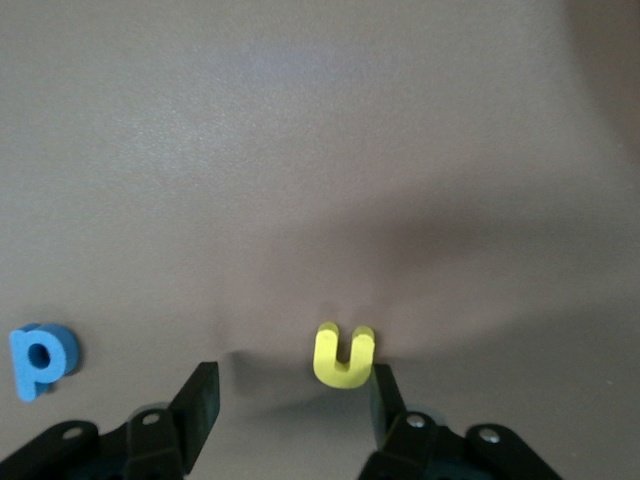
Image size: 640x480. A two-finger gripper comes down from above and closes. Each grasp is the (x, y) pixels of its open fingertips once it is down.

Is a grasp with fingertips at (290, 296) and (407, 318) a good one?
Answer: No

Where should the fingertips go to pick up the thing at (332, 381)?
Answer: [[289, 345], [397, 358]]

